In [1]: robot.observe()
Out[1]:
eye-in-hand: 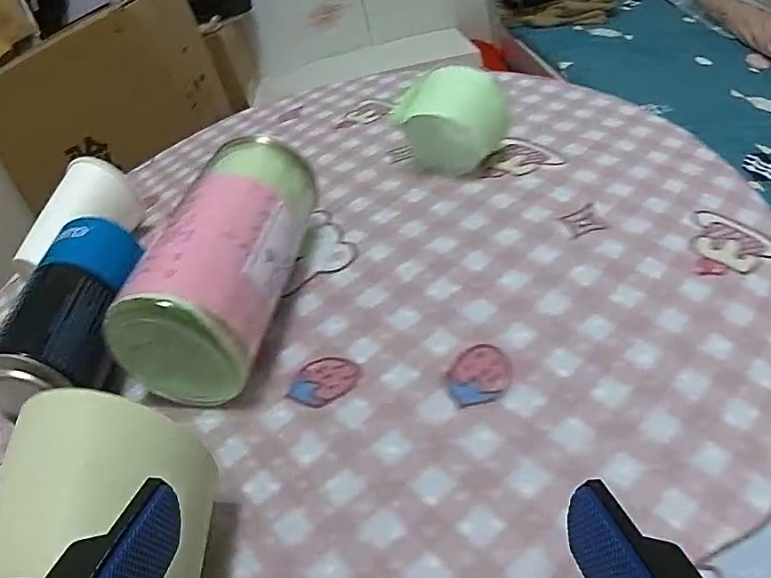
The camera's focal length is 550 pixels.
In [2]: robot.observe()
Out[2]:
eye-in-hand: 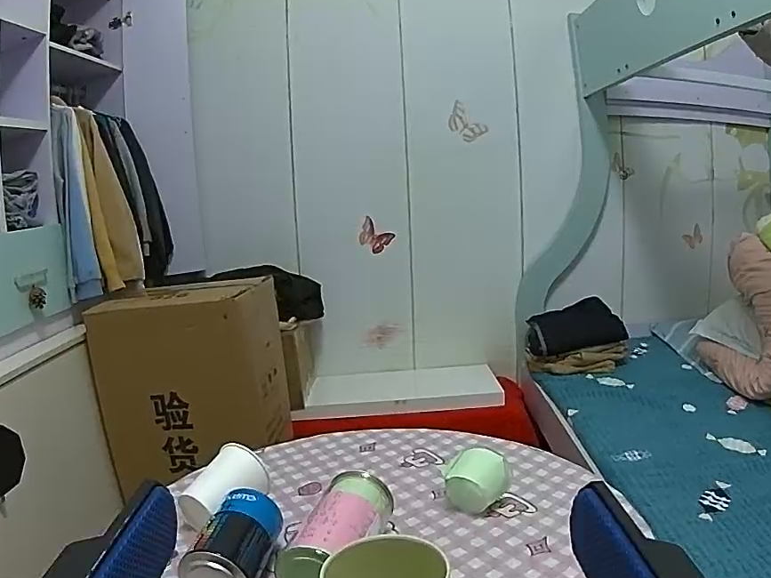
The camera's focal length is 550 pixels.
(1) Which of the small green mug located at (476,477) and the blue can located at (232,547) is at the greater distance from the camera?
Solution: the small green mug
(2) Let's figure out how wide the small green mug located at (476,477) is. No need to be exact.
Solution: 7 cm
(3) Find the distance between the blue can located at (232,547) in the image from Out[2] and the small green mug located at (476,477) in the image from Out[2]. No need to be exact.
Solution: 25 cm
